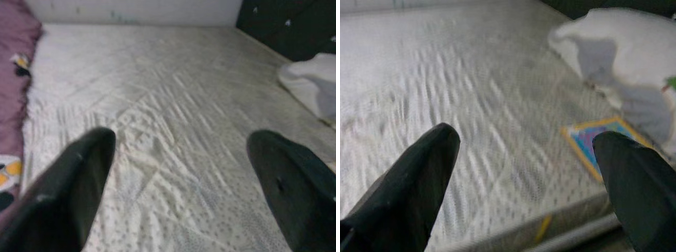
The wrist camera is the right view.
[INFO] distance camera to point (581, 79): 73.1 cm
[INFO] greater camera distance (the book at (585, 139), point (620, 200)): the book at (585, 139)
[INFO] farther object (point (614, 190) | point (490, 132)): point (490, 132)
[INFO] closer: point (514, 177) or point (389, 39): point (514, 177)
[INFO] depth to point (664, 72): 51.4 cm
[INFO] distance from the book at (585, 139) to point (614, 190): 46.9 cm
